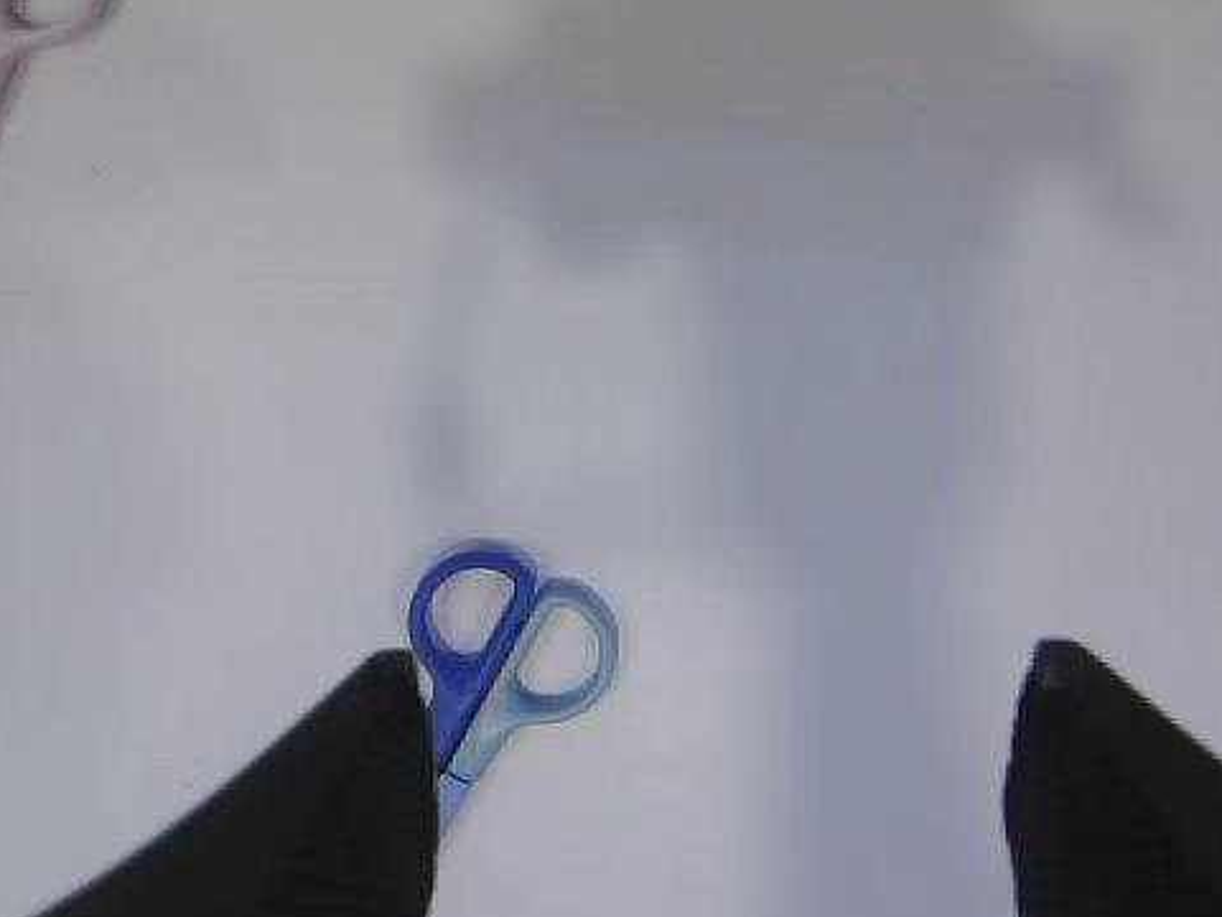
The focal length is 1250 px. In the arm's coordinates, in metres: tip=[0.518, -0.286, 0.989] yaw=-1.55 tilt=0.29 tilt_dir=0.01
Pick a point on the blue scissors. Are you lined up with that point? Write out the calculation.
Blue scissors: pixel (482, 701)
Where the gripper would land: (698, 409)
Offset right in the picture ≈ -0.055 m
Offset up in the picture ≈ -0.073 m
Picture right, in the arm's axes = (cos(yaw), sin(yaw)) = (cos(-1.55), sin(-1.55)) = (0.021, -1.000)
Picture up, in the arm's axes = (-sin(yaw), cos(yaw)) = (1.000, 0.021)
Move = offset right × picture right + offset up × picture up = -0.055 × (0.021, -1.000) + (-0.073) × (1.000, 0.021) = (-0.074, 0.053) m
Target = tip + move = (0.518, -0.286) + (-0.074, 0.053) = (0.444, -0.233) m
Distance to move = √((-0.074)² + 0.053²) = 0.091 m
Lined up (within 0.02 m)? 0.091 ≥ 0.02, so no
